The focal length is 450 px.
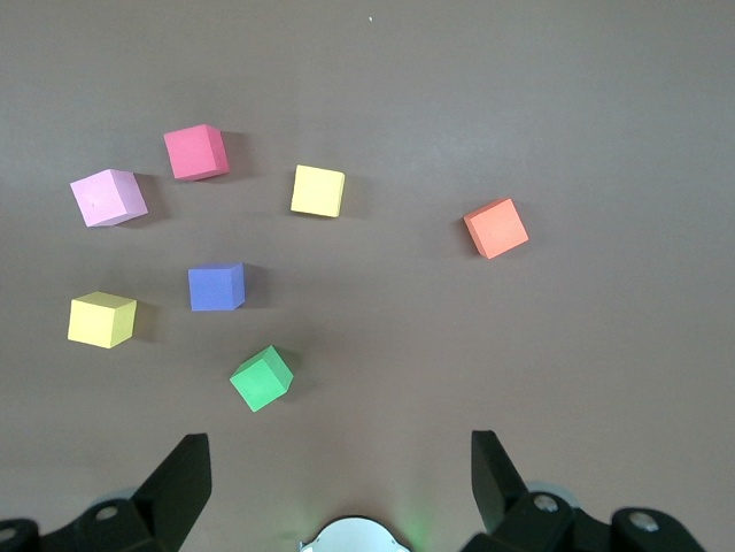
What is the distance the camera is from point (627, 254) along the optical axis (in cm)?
65.7

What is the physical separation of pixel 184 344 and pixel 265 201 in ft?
0.85

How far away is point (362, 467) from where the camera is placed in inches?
28.45

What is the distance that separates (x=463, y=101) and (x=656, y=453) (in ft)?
2.07

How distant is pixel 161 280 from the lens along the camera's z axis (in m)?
0.68

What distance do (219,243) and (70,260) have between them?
23.3 centimetres

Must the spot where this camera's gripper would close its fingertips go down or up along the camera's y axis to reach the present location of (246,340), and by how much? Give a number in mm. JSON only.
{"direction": "down", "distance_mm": 38}

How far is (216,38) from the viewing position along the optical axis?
2.019 ft

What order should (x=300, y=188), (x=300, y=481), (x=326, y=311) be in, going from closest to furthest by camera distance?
(x=300, y=188) < (x=326, y=311) < (x=300, y=481)

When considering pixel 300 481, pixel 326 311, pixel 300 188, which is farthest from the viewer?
pixel 300 481

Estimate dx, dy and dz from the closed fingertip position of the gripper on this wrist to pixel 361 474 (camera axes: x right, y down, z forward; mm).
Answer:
(-4, 262, 561)

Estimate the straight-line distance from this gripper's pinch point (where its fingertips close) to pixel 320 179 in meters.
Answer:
0.47

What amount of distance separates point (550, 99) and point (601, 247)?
0.745 ft

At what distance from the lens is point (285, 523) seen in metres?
0.74

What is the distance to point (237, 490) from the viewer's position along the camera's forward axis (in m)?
0.73

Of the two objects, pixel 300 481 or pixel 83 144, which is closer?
pixel 83 144

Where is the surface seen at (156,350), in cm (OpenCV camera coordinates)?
(-33.5, 11.3, 69.4)

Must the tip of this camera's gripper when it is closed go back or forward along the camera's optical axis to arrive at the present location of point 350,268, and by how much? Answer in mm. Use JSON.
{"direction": "forward", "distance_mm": 504}

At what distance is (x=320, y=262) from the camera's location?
667mm

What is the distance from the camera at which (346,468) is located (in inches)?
28.49

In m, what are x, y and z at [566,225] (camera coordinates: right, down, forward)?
(0.289, -0.076, 0.651)

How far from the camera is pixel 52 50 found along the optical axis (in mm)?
621

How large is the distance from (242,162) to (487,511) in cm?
60.9

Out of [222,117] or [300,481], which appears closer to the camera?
[222,117]

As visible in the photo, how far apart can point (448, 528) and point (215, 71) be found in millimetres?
800

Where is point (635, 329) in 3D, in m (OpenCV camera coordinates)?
(0.407, 0.079, 0.675)
